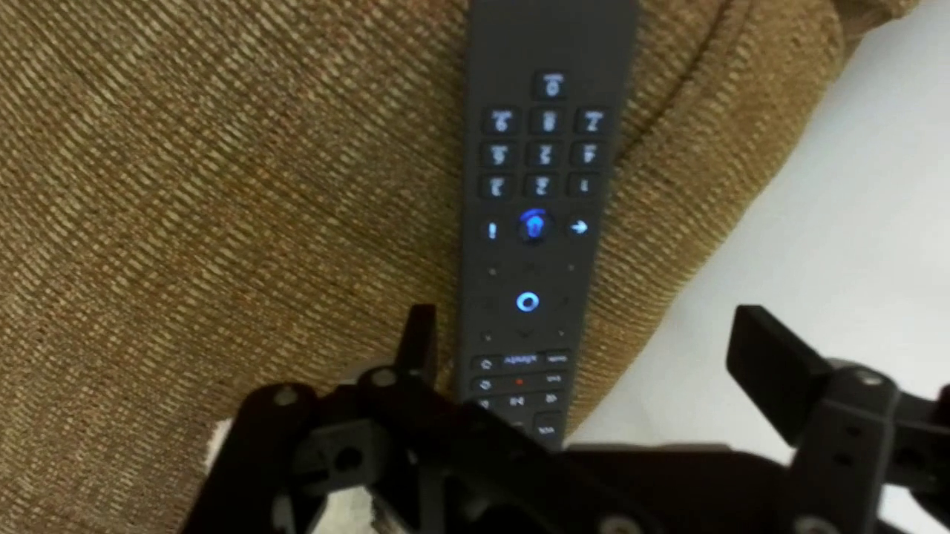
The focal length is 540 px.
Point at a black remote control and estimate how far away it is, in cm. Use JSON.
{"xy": [549, 60], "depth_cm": 15.1}
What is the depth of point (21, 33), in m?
0.192
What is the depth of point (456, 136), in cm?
16.9
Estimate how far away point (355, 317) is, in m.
0.193
